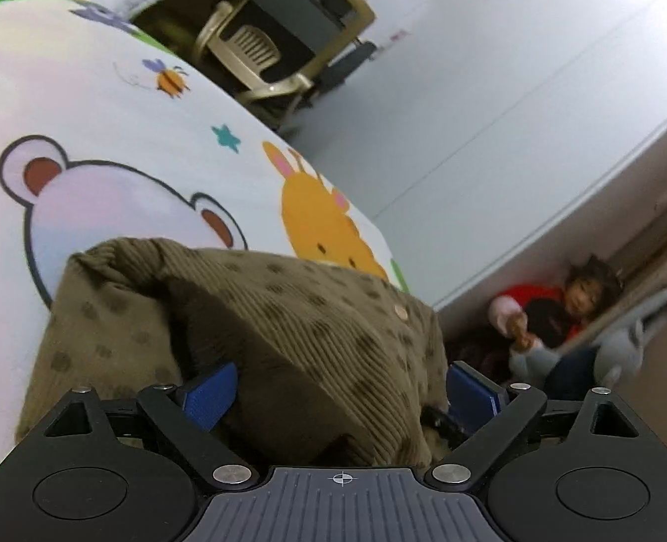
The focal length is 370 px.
The distance from the camera to the surface at (263, 148) is 479 millimetres.
The distance from the camera to the surface at (464, 337) is 1135 millimetres.
The distance from the camera to the surface at (402, 184) is 1192 millimetres.
The distance from the camera to the surface at (481, 306) is 1038 millimetres.
The distance from the camera to the surface at (233, 125) is 451 millimetres.
The distance from the camera to the surface at (334, 176) is 1435 millimetres.
